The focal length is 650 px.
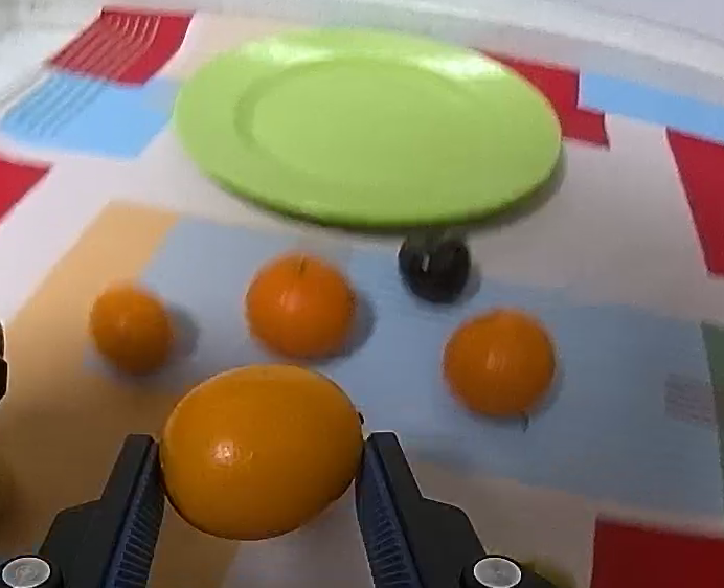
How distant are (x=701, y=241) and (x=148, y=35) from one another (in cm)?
40.5

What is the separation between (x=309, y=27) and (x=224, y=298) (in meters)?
0.275

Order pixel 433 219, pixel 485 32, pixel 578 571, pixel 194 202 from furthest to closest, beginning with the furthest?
pixel 485 32, pixel 194 202, pixel 433 219, pixel 578 571

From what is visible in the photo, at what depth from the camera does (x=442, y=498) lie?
204mm

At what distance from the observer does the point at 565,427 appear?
0.749 ft

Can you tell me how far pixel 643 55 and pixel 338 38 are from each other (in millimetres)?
219

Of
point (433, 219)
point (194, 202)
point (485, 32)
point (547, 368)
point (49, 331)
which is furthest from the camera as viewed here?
point (485, 32)

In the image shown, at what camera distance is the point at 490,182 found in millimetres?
313

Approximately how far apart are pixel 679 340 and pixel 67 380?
0.257m

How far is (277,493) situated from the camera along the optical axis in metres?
0.101

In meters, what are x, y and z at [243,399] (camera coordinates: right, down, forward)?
(-0.020, 0.018, 0.107)

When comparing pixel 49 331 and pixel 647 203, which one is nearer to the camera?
pixel 49 331

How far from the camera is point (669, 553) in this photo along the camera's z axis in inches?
7.56

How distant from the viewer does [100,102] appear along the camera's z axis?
38.1cm

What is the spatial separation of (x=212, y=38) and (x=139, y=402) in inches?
12.49

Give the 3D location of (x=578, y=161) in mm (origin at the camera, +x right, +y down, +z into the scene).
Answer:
(130, -77, 363)

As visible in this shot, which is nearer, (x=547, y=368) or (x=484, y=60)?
(x=547, y=368)

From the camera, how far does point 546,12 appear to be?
41.5 cm

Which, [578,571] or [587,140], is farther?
[587,140]

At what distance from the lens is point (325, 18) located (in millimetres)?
443

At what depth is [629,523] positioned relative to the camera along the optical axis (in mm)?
201

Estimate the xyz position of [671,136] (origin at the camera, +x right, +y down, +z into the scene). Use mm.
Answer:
(216, -104, 399)

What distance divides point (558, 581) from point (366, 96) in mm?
299
